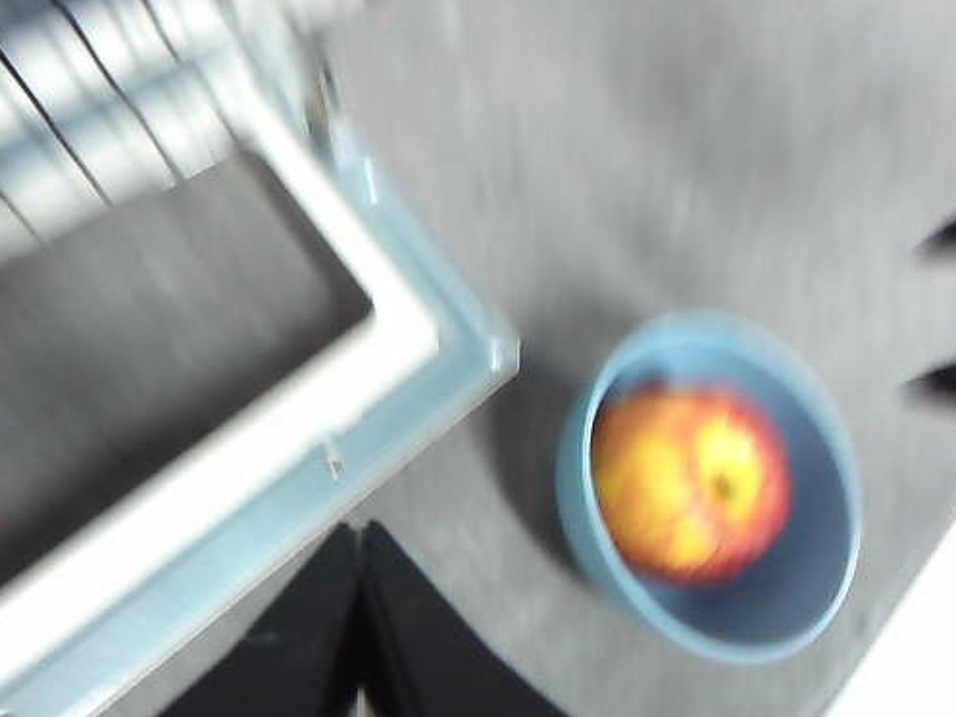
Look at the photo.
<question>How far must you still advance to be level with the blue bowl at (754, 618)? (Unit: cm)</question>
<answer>16.7 centimeters</answer>
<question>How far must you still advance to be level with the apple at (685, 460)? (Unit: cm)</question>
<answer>17.7 centimeters</answer>
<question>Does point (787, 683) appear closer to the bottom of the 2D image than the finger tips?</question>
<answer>yes</answer>
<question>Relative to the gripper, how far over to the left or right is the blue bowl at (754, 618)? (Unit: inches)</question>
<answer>right: 5.8 inches</answer>
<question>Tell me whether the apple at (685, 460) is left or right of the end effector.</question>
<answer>right</answer>
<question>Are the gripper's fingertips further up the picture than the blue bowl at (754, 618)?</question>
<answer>yes</answer>
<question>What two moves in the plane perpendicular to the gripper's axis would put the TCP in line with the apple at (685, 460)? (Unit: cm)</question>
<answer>right: 11.7 centimeters, down: 8.3 centimeters</answer>
